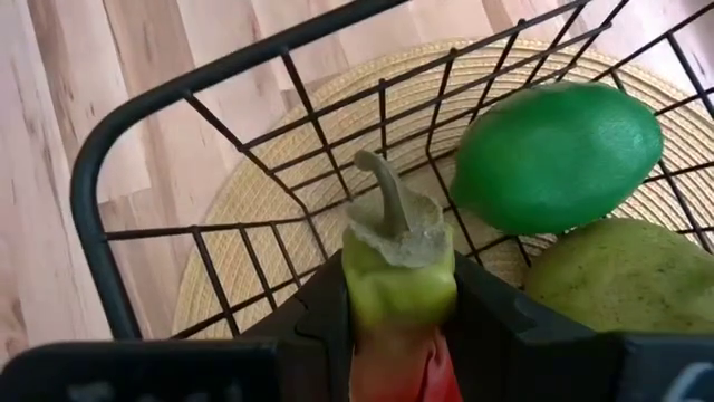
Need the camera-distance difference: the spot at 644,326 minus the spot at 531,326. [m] Roughly 0.069 meters
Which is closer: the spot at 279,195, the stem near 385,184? The stem near 385,184
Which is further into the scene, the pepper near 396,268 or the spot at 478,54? The spot at 478,54
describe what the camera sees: A gripper holds a red and green pepper by a black wire basket with a shiny green fruit-like item and a dull yellow-green one, above a round woven mat on a wood-look surface.
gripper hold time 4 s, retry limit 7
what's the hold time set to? The gripper hold time is 4 s.
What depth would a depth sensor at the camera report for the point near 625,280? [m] Roughly 0.141 meters
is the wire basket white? No, it's black.
